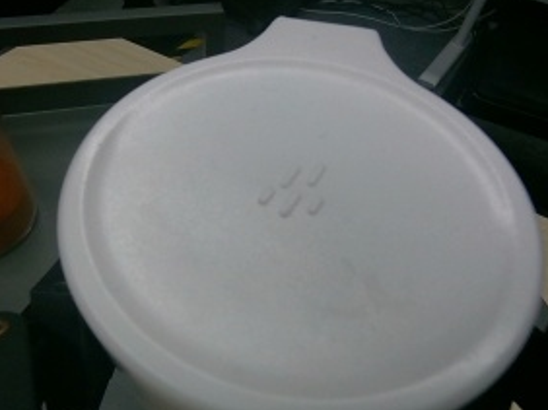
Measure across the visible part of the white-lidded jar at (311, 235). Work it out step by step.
Real size ≈ 8.1 cm
Edge pixels: (59, 235), (539, 235)
Apparent size = 539 − 59 = 480 px
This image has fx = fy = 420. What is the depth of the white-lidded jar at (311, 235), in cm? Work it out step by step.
Distance = focal length × real size ÷ apparent size = 420 × 8.1 ÷ 480 = 7.1 cm
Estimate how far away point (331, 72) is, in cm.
9.1
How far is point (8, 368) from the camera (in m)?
0.063
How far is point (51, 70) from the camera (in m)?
0.505
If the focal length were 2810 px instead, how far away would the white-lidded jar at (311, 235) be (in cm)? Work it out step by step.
Distance = focal length × real size ÷ apparent size = 2810 × 8.1 ÷ 480 = 47.4 cm
